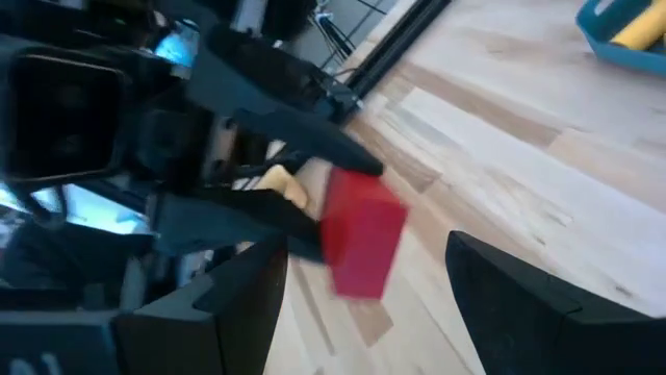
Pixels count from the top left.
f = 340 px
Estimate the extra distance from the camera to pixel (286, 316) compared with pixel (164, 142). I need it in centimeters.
Roughly 38.3 cm.
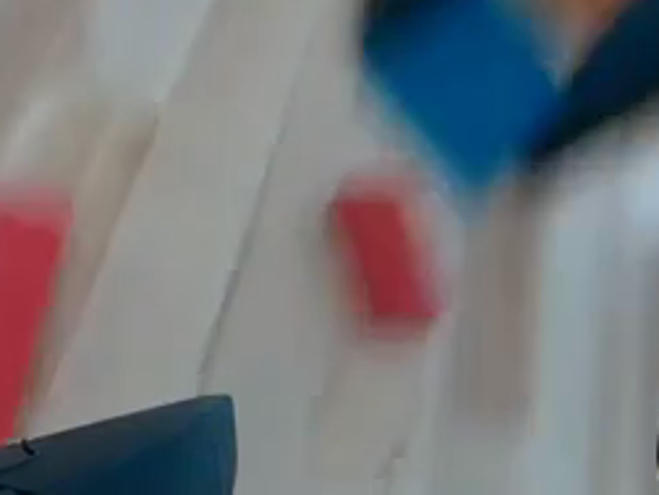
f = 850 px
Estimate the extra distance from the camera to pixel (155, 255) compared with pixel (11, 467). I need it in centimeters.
Roughly 23.5 cm.
